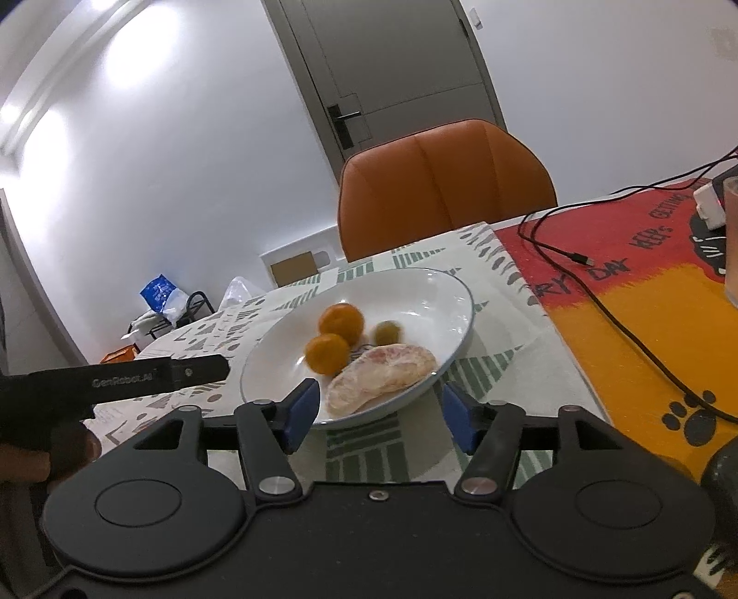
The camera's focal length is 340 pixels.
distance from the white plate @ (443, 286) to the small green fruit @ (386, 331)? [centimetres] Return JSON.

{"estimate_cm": 6.4}

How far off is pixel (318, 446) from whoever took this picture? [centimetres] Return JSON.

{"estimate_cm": 23.2}

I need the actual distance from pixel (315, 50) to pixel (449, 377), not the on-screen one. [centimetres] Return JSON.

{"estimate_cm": 167.9}

